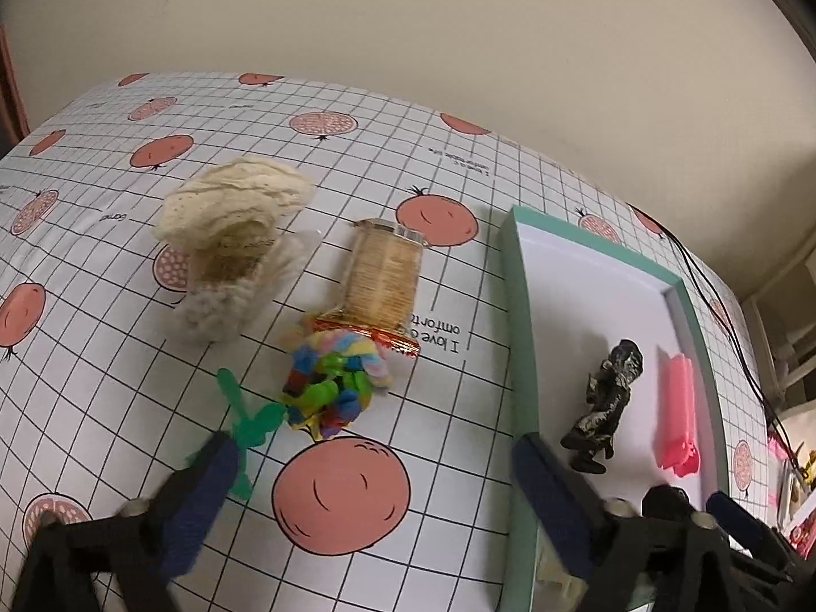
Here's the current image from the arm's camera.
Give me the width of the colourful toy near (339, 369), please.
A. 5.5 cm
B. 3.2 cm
A.

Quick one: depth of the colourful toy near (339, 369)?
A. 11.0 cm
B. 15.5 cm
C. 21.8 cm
B.

